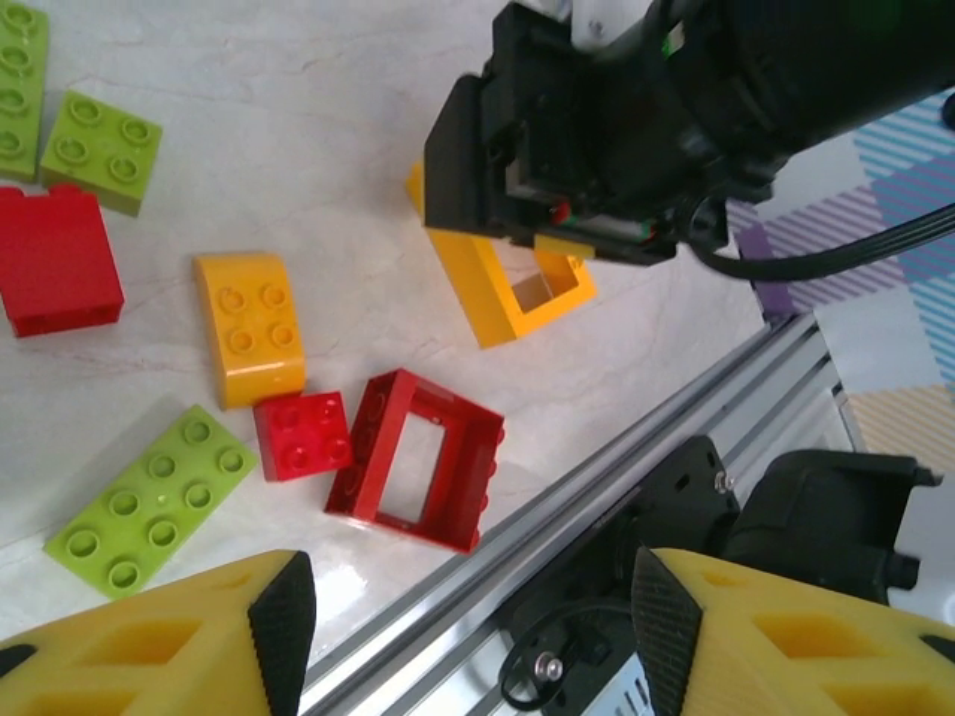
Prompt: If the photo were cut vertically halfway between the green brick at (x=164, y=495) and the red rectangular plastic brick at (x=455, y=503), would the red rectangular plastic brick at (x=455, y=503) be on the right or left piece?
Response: right

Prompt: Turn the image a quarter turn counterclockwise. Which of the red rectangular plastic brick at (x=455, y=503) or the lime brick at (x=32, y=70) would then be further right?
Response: the red rectangular plastic brick

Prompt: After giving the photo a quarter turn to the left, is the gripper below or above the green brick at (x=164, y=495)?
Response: above

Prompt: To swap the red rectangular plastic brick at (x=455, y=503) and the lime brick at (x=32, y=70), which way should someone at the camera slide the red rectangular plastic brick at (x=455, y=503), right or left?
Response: left

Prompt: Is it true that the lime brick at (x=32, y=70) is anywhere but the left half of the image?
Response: no

